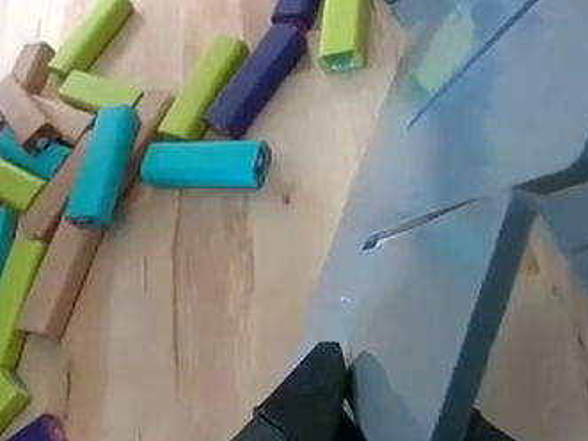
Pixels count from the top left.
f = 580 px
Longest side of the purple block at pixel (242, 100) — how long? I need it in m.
It measures roughly 0.080 metres.
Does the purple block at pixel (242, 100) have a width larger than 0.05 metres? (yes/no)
no
